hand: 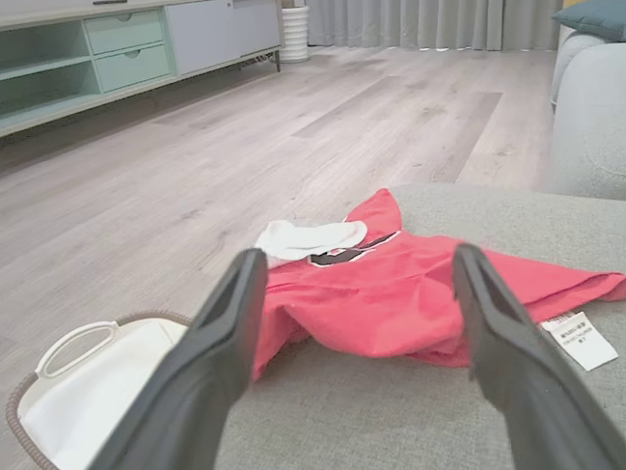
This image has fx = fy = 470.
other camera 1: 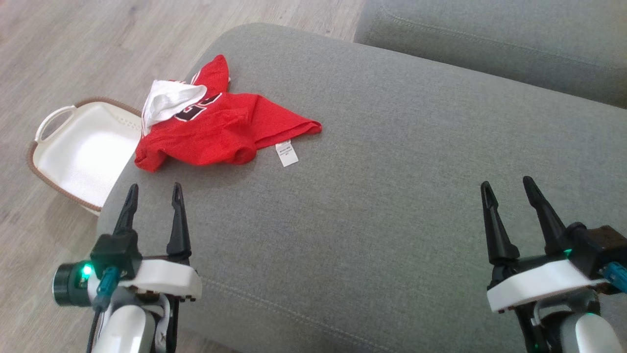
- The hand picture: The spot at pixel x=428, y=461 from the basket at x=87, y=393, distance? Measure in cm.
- Just about 59.6 centimeters.
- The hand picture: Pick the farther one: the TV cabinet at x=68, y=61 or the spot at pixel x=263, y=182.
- The TV cabinet at x=68, y=61 is deeper.
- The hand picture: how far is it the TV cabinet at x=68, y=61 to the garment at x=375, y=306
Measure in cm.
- 199.5 centimeters
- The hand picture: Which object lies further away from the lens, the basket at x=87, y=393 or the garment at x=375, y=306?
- The basket is the more distant one.
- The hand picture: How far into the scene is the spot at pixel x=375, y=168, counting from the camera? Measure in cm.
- Estimated at 154.9 centimeters.
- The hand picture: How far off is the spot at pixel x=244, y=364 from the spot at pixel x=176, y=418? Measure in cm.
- Around 2.0 centimeters, point to point.
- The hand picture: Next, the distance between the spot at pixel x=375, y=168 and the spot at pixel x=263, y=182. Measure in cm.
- That's roughly 36.9 centimeters.
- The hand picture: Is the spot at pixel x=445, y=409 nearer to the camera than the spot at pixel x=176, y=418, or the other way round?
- The spot at pixel x=176, y=418, I think.
